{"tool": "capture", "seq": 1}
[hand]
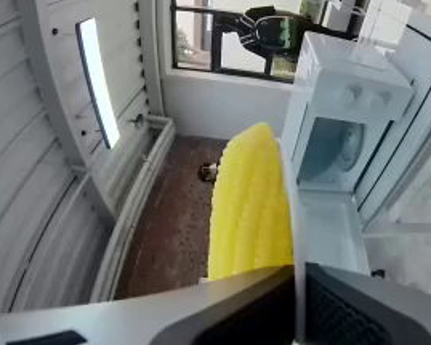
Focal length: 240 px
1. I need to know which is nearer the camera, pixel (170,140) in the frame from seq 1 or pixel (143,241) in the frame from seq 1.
pixel (143,241) in the frame from seq 1
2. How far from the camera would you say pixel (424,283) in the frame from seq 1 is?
1.07 metres
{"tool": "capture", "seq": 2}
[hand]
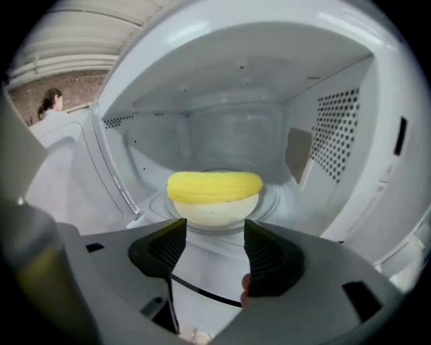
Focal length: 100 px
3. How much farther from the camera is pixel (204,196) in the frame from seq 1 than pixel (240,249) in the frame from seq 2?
3.57 metres
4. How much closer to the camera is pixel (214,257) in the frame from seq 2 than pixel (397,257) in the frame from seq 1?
1.23 metres
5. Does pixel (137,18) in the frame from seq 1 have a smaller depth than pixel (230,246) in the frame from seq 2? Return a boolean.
false
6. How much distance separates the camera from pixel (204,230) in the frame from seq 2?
0.14 metres
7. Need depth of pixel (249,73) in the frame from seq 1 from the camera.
3.71 metres
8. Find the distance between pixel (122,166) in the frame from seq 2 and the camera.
0.15 metres
